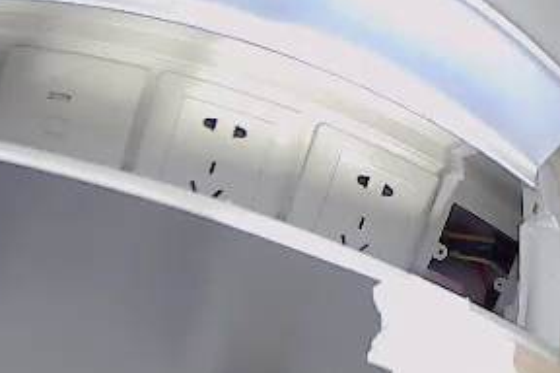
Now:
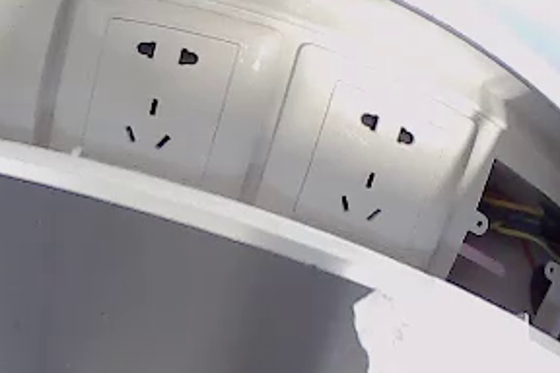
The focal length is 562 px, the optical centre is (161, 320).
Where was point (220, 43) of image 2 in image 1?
[262, 122]
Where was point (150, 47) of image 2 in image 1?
[213, 122]
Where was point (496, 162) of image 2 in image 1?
[455, 205]
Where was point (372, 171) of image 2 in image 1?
[363, 217]
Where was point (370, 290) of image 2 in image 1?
[378, 281]
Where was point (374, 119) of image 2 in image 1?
[366, 179]
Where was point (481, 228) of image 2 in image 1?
[441, 255]
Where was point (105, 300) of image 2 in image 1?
[256, 286]
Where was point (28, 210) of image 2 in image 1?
[210, 237]
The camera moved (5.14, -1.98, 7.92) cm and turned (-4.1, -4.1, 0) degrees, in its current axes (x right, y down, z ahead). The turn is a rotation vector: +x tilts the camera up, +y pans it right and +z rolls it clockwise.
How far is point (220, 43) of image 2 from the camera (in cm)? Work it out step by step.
Match in image 1: (262, 122)
Lens distortion: too large to triangulate
Estimated depth ~ 18.5 cm
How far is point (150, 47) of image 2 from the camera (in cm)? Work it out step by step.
Match in image 1: (213, 122)
Lens distortion: too large to triangulate
Estimated depth ~ 19.0 cm
